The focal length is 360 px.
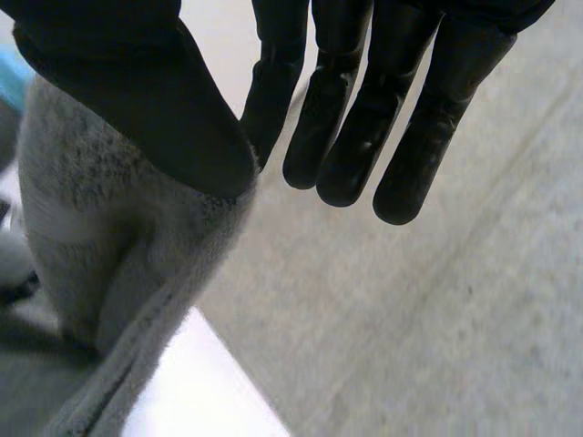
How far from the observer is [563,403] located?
52.6 cm

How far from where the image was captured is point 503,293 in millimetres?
611

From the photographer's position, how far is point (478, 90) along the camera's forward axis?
0.766 meters

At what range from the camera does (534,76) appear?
725 mm

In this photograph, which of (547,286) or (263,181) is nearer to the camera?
(547,286)

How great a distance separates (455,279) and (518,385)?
18.6 centimetres

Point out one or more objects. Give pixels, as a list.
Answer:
- towel (110, 237)

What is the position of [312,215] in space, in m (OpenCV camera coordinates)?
(0.058, -0.001, 0.850)

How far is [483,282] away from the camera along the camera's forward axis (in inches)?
24.91

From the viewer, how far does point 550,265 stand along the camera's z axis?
0.595 meters

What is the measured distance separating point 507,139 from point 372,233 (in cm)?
32.3

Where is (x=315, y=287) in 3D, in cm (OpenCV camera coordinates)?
(5.9, 15.5, 78.0)

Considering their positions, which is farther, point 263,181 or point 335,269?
point 263,181

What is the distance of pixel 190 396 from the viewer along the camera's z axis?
0.598m

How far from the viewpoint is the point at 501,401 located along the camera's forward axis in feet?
1.835

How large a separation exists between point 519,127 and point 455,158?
131 millimetres

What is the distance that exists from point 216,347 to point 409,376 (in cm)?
41.0

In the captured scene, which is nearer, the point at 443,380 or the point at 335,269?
the point at 443,380
